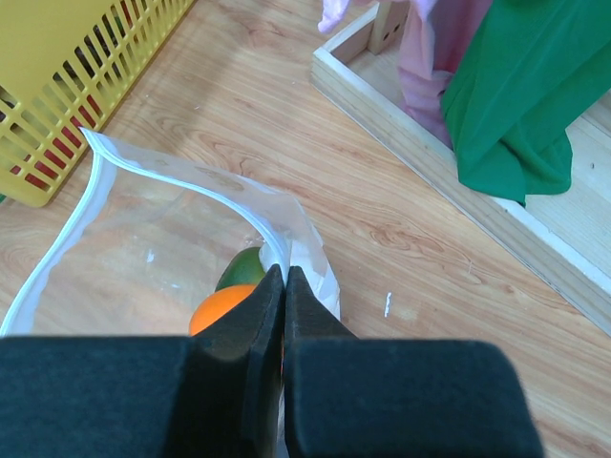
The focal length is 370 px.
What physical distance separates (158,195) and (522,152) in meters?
0.401

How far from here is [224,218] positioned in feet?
1.337

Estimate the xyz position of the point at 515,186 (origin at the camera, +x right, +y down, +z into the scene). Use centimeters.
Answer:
(22.1, -4.1, 38.3)

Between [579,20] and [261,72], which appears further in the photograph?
[261,72]

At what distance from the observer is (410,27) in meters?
0.304

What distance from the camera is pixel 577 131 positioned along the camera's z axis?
469 millimetres

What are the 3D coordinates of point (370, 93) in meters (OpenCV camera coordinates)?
(0.076, -0.147, 0.411)

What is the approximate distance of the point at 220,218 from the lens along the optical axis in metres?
0.407

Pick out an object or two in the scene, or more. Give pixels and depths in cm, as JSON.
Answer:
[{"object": "zip-top bag", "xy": [143, 229], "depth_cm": 39.8}]

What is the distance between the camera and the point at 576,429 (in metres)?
0.356

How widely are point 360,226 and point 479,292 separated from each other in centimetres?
14.5

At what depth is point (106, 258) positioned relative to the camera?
1.265 ft

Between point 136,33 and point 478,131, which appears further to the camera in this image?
point 136,33

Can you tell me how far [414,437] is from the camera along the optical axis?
0.028 m

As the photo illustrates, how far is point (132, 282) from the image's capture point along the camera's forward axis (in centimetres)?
37.8

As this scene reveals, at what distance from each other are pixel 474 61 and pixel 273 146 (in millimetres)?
233

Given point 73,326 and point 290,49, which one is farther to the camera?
point 290,49

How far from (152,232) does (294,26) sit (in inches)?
13.34
